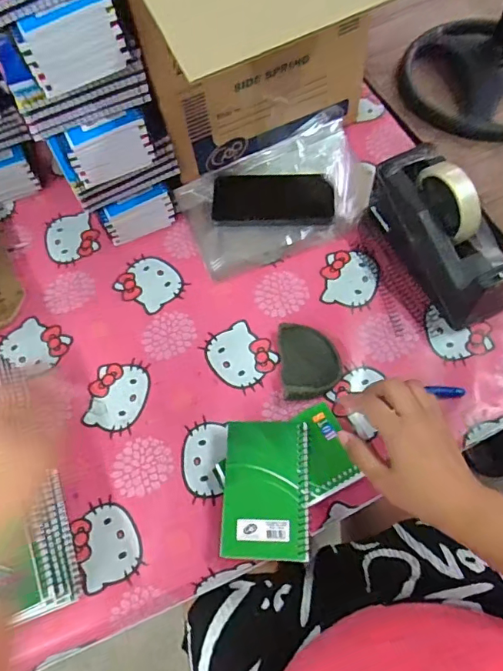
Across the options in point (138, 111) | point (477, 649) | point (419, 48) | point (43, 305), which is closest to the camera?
point (477, 649)

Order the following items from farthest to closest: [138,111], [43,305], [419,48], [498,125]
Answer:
[419,48] → [498,125] → [43,305] → [138,111]

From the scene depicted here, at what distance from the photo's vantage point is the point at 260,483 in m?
0.48

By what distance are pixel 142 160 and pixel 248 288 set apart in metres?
0.20

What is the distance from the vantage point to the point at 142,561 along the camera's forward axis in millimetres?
492

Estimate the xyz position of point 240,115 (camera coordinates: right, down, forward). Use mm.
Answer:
(-14, -278, 607)

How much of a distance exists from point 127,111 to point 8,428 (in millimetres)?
354

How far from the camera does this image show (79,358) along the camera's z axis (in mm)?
592

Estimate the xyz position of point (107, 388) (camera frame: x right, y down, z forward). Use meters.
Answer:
(-0.172, 0.063, 0.575)

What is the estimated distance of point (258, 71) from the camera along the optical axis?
0.56m

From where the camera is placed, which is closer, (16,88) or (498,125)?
(16,88)

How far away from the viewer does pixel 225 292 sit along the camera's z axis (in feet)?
2.02

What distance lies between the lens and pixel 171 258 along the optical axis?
0.64 meters

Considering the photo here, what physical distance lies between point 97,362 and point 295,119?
16.13 inches

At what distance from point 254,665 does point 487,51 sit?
1264 mm

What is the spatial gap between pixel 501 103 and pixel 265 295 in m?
0.87

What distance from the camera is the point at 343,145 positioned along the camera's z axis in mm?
675

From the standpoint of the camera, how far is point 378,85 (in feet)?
3.84

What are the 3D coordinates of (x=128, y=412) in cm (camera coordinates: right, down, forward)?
(-14.3, 9.0, 55.9)

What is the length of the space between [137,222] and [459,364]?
439 mm

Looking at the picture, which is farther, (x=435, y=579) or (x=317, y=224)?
(x=317, y=224)

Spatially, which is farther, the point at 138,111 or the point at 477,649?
the point at 138,111

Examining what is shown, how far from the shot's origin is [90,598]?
0.48 meters
